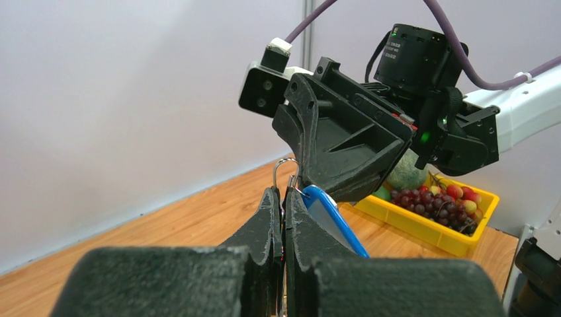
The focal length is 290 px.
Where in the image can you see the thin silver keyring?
(284,169)

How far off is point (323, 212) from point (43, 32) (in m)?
0.636

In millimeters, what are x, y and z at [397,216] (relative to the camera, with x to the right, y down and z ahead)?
(262, 129, 670)

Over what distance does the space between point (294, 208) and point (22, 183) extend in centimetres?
66.9

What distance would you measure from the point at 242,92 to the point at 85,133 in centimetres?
50.7

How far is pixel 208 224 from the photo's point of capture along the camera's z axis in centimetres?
69.1

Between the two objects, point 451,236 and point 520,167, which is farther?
point 520,167

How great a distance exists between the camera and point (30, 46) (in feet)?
1.628

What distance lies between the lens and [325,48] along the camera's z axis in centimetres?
95.8

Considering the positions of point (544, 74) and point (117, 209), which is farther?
point (117, 209)

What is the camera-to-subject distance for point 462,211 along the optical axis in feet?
2.085

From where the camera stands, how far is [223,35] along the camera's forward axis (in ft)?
2.496

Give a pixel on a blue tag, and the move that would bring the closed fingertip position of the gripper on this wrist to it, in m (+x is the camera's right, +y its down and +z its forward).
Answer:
(334, 221), offset (0.023, 0.009, -0.024)

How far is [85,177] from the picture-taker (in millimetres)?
620

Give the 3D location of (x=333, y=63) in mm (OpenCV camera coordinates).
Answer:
(37, -78, 225)

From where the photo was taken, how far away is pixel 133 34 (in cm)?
60.6

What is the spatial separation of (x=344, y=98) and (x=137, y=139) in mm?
614

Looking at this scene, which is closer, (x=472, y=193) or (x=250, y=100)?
(x=250, y=100)

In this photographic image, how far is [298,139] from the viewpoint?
20.6 centimetres
